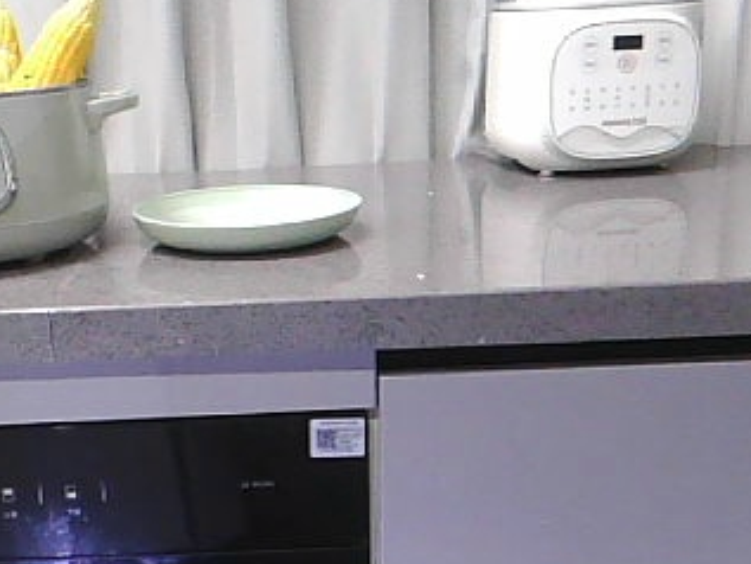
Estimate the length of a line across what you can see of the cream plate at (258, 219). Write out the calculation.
Real size ≈ 17.6 cm
Opposite edges: (136, 219), (351, 219)
Size in pixels = 351 - 136 = 215 px
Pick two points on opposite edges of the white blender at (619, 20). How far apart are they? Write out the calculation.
Real size ≈ 20.9 cm
Opposite edges: (489, 20), (700, 20)
Size in pixels = 700 - 489 = 211 px
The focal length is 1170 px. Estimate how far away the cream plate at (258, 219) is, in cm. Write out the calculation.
Distance from the camera = focal length × real size / size in pixels = 1170 × 17.6 / 215 = 95.8 cm
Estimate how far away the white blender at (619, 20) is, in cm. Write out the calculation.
Distance from the camera = focal length × real size / size in pixels = 1170 × 20.9 / 211 = 115.9 cm
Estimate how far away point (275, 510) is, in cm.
87.6
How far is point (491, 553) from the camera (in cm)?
88.1
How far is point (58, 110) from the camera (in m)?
0.909
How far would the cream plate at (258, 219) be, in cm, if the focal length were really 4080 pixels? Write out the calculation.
Distance from the camera = focal length × real size / size in pixels = 4080 × 17.6 / 215 = 334.0 cm
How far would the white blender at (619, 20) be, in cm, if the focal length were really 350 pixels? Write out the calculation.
Distance from the camera = focal length × real size / size in pixels = 350 × 20.9 / 211 = 34.7 cm
